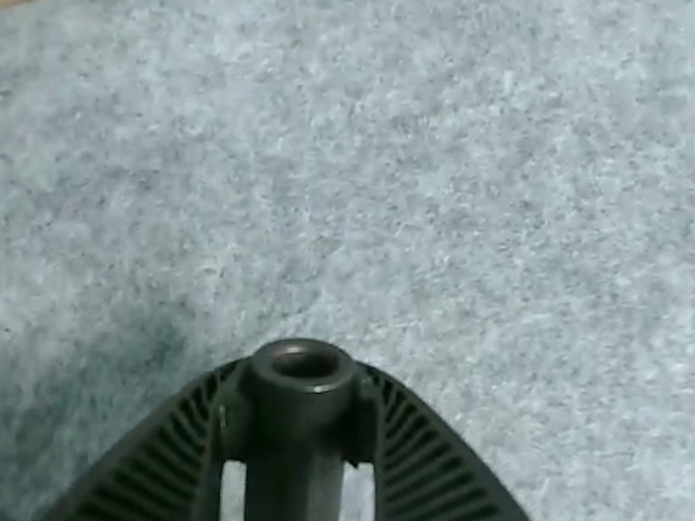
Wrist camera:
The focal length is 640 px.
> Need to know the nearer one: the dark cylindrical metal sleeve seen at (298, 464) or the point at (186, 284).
the dark cylindrical metal sleeve seen at (298, 464)
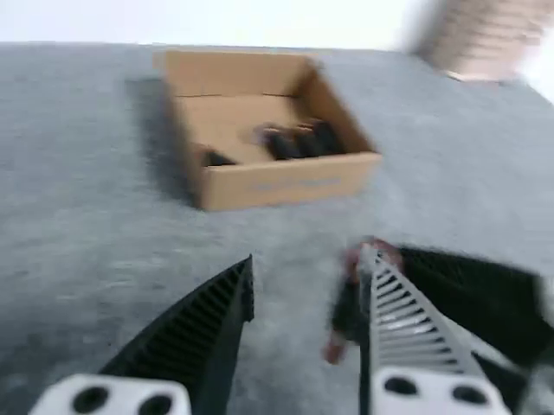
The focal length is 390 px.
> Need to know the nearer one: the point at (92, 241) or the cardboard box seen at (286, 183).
the point at (92, 241)
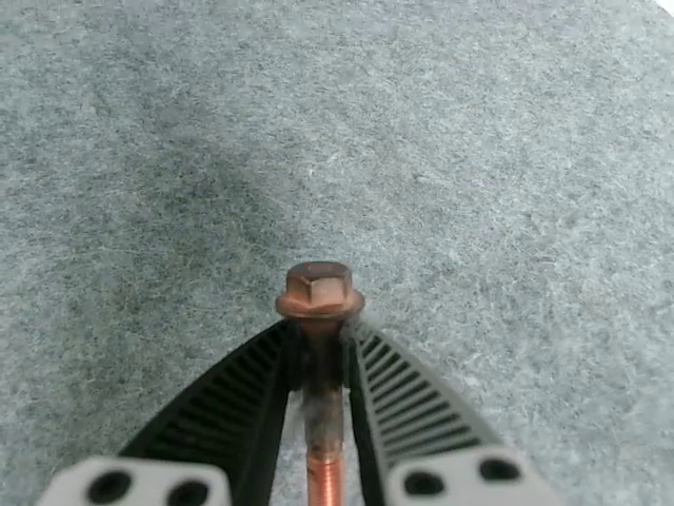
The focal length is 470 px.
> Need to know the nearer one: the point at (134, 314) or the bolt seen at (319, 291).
the bolt seen at (319, 291)
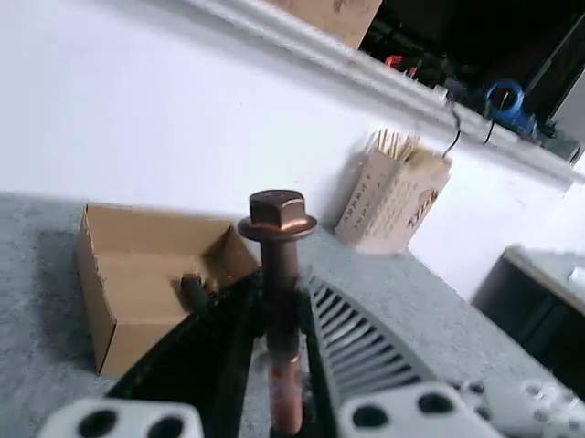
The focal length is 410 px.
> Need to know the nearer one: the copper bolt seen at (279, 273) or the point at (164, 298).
the copper bolt seen at (279, 273)
